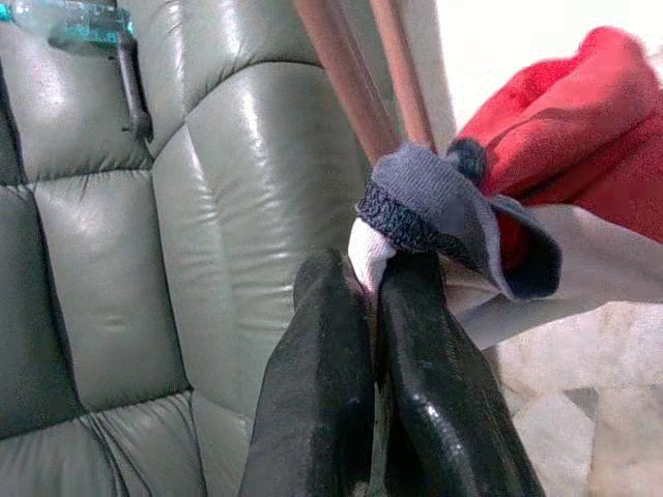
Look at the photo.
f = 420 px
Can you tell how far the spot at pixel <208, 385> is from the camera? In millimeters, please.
about 844 millimeters
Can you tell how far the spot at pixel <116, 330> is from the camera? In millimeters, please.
about 917 millimeters
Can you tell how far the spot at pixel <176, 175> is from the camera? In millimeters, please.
about 827 millimeters
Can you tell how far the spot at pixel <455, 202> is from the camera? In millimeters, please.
about 72 millimeters
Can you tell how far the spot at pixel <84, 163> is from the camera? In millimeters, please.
about 943 millimeters
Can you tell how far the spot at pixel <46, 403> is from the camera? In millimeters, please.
about 895 millimeters
